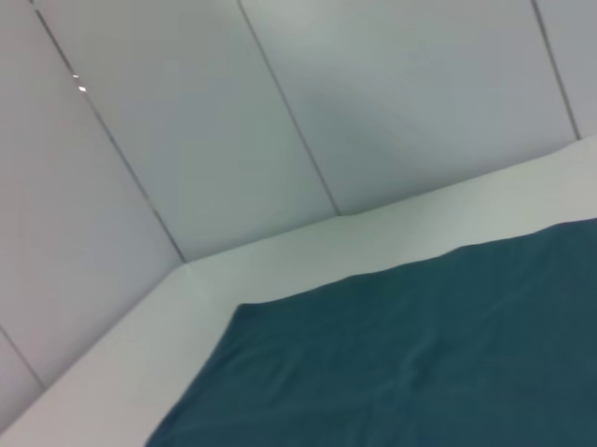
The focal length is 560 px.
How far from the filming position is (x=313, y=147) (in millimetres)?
966

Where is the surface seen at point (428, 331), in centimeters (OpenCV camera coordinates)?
(11.9, 10.0, 53.9)

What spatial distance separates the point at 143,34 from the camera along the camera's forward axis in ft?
3.25

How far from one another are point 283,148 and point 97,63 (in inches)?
15.35

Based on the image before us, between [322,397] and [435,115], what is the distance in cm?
50.7

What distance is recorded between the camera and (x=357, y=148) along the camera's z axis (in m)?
0.94

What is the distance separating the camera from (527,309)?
1.636ft

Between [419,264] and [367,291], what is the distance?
0.07 m

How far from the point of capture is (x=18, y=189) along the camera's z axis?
94.5cm

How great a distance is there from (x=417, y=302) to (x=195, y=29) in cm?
61.7

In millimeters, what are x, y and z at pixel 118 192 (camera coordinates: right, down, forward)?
(-363, -67, 1114)

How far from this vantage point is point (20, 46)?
1003mm

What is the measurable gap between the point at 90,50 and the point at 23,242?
0.37 m

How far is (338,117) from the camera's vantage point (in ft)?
3.03

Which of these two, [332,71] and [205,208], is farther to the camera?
[205,208]

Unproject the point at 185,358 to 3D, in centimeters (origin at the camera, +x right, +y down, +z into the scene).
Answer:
(-15.5, 17.5, 74.6)

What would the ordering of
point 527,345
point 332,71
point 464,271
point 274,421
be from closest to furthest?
point 527,345 → point 274,421 → point 464,271 → point 332,71

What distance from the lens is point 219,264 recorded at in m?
1.08

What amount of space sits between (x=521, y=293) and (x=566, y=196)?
20.9 centimetres

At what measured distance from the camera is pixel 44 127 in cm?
100.9

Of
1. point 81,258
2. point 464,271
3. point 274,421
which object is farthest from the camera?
point 81,258

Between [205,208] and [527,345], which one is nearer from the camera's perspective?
[527,345]
